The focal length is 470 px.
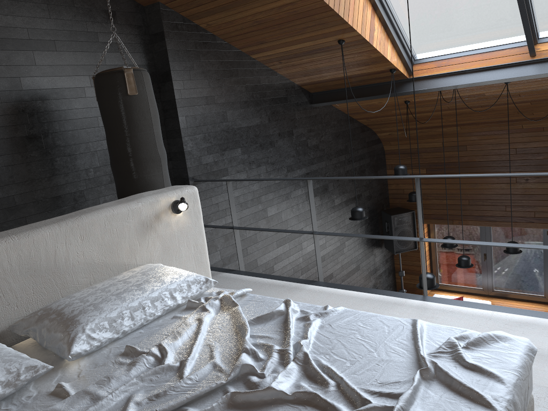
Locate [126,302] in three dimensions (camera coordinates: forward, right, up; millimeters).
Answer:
(2123, -660, -439)

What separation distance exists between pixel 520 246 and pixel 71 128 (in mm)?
3534

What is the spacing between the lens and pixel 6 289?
2.13 meters

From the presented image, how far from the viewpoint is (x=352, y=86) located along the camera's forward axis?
20.0 ft

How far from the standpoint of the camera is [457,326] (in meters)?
3.05

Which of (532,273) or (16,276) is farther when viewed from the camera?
(532,273)

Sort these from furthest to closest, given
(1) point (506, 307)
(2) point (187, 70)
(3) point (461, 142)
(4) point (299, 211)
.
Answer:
(3) point (461, 142) > (4) point (299, 211) > (2) point (187, 70) > (1) point (506, 307)

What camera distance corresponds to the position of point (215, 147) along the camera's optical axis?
506 centimetres

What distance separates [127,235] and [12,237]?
1.99ft

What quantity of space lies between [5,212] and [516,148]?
266 inches

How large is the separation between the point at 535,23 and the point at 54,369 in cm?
510

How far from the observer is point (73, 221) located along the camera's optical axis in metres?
2.39

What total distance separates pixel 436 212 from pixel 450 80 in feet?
10.6

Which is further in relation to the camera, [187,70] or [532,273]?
[532,273]

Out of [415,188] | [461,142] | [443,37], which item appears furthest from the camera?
[415,188]

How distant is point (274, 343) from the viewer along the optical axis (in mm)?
1836

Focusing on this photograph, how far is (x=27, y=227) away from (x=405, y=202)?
7037mm

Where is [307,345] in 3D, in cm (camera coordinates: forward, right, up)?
(176, 12, -52)

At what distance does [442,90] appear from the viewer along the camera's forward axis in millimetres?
5949

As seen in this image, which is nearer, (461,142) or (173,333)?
(173,333)

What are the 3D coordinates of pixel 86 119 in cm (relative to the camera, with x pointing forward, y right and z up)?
(407, -161, 73)

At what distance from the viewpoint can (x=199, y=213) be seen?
10.0 feet

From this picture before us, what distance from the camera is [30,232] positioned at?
223cm
